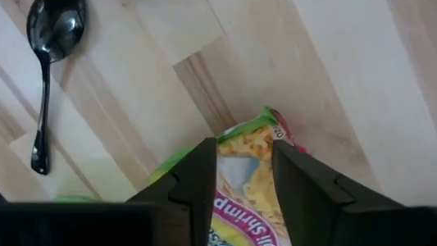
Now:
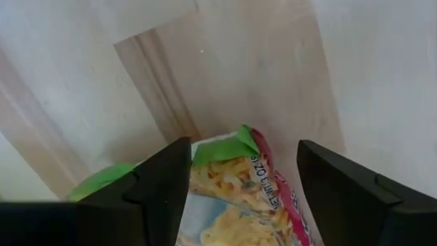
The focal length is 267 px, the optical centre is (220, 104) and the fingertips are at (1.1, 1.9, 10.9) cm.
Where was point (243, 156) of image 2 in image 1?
[266, 125]
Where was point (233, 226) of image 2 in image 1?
[265, 179]
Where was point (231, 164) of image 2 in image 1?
[259, 131]
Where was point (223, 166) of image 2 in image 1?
[253, 134]
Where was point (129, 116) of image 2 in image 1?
[185, 116]
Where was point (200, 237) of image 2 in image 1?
[243, 189]
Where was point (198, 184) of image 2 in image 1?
[238, 150]
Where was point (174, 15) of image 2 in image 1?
[210, 40]
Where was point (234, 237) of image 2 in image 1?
[267, 189]
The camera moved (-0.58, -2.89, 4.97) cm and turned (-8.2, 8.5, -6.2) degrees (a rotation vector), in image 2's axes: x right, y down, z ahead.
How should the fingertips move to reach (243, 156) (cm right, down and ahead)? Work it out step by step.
Match in image 1: (266, 125)
Lens distortion: small
With the camera's turn undone = (266, 125) rotated by (8.2, -8.5, 6.2) degrees = (225, 89)
Disparity in y = 89 − 156 = -67 px
Pixels from centre = 89 − 104 = -15 px
Depth = (focal length × move down − pixels from centre × move ahead) / disparity = (267 × (-2.89) − (-15) × 4.97) / (-67) = (-771.63 − (-74.55)) / (-67) = -697.08 / (-67) = 10.4 cm
Right of the camera = (x − centre x) × depth / focal length = (243 − 220) × 10.4 / 267 = 0.9 cm
Down from the camera = (y − centre y) × depth / focal length = (156 − 104) × 10.4 / 267 = 2.0 cm
Offset = (right, down, depth) − fingertips = (0.9, 2.0, 10.4) − (1.1, 1.9, 10.9) = (-0.2, 0.1, -0.5) cm
Is that point where the fingertips would close? yes
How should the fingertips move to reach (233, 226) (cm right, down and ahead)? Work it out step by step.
Match in image 1: (265, 179)
Lens distortion: small
With the camera's turn undone = (265, 179) rotated by (8.2, -8.5, 6.2) degrees = (218, 141)
Disparity in y = 141 − 226 = -85 px
Pixels from centre = 141 − 104 = 37 px
Depth = (focal length × move down − pixels from centre × move ahead) / disparity = (267 × (-2.89) − 37 × 4.97) / (-85) = (-771.63 − 183.89) / (-85) = -955.52 / (-85) = 11.2 cm
Right of the camera = (x − centre x) × depth / focal length = (233 − 220) × 11.2 / 267 = 0.5 cm
Down from the camera = (y − centre y) × depth / focal length = (226 − 104) × 11.2 / 267 = 5.1 cm
Offset = (right, down, depth) − fingertips = (0.5, 5.1, 11.2) − (1.1, 1.9, 10.9) = (-0.6, 3.2, 0.3) cm
Is that point where the fingertips would close? no
